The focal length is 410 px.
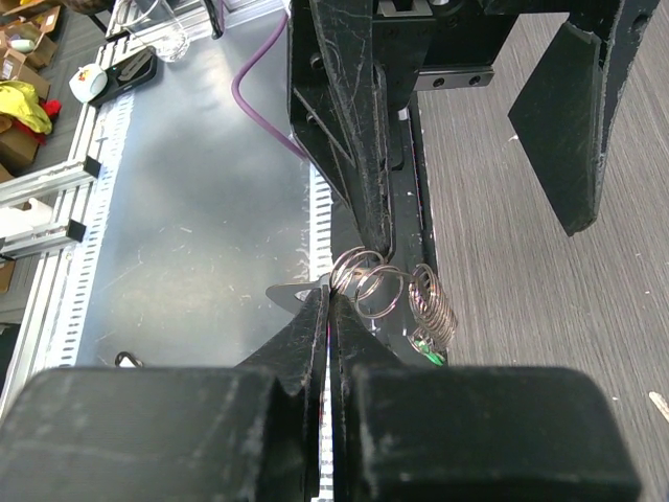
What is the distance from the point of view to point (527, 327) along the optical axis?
1.192ft

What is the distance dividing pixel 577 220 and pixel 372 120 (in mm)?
104

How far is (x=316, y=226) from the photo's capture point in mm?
477

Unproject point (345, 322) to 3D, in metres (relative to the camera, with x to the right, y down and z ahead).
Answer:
(0.002, 0.019, 0.108)

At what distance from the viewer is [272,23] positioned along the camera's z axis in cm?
64.6

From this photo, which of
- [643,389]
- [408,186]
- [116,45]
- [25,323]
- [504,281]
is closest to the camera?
[643,389]

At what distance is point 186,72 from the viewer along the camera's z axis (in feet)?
2.221

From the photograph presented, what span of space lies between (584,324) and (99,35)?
2951 millimetres

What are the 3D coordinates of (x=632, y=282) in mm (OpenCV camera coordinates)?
(255, 28, 348)

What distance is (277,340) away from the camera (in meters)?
0.096

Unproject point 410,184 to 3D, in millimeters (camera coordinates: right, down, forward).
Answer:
(83, -73, 456)

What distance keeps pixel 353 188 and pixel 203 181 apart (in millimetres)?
453

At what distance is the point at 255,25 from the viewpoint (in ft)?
2.158

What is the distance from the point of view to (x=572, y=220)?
0.179 meters

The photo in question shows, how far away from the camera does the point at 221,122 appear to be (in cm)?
60.2

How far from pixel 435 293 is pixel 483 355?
0.205m

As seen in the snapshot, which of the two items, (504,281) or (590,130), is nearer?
(590,130)

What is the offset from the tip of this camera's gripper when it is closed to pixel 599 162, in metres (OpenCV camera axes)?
(0.110, -0.054, 0.016)

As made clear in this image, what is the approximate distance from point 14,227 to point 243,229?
447mm

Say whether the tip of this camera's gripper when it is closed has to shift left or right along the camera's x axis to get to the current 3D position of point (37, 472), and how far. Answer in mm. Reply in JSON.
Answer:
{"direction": "left", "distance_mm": 19}

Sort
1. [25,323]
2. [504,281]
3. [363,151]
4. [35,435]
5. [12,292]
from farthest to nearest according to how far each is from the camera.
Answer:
[12,292] > [25,323] > [504,281] > [363,151] > [35,435]

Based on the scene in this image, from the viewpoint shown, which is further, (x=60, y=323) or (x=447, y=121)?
(x=60, y=323)

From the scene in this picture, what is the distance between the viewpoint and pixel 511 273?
1.263 ft

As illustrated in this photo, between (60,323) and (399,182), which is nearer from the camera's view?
(399,182)

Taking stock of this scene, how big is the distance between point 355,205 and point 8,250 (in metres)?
0.688

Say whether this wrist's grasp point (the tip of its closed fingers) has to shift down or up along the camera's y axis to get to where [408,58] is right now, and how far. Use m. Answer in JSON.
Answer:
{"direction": "up", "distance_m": 0.100}

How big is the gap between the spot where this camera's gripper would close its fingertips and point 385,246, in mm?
30
